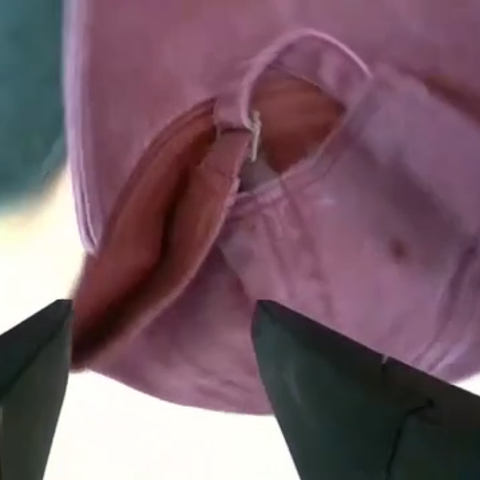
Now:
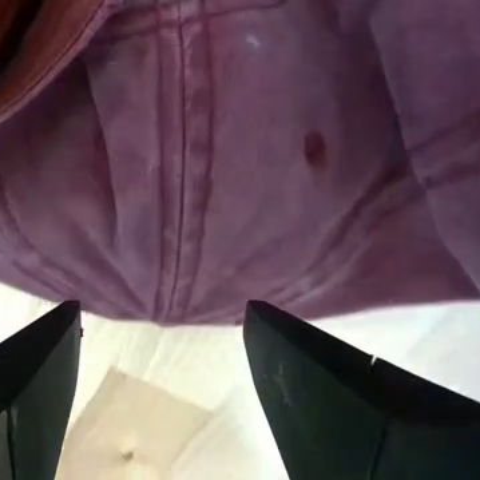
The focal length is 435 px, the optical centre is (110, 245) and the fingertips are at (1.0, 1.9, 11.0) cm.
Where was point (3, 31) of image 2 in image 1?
[155, 236]
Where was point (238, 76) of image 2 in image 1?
[325, 225]
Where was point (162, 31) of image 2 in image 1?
[262, 210]
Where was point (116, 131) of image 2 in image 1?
[250, 277]
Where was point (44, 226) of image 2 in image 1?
[215, 356]
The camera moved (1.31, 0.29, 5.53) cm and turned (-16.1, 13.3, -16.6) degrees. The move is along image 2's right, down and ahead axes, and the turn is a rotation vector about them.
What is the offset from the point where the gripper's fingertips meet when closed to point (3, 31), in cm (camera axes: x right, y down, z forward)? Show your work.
Same point in image 1: (155, 236)
Lens distortion: small
Without the rotation = (155, 236) rotated by (16.1, -13.3, 16.6) degrees = (73, 110)
Disparity in y = 110 − 31 = 79 px
Pixels from centre = 110 − 245 = -135 px
Depth = (focal length × move down − pixels from centre × move ahead) ÷ disparity = (435 × 0.29 − (-135) × 5.53) ÷ 79 = (126.15 − (-746.55)) ÷ 79 = 872.7 ÷ 79 = 11.0 cm
Right of the camera = (x − centre x) × depth ÷ focal length = (3 − 110) × 11.0 ÷ 435 = -2.7 cm
Down from the camera = (y − centre y) × depth ÷ focal length = (31 − 245) × 11.0 ÷ 435 = -5.4 cm
Offset = (right, down, depth) − fingertips = (-2.7, -5.4, 11.0) − (1.0, 1.9, 11.0) = (-3.7, -7.3, 0.0) cm
Between the fingers? no
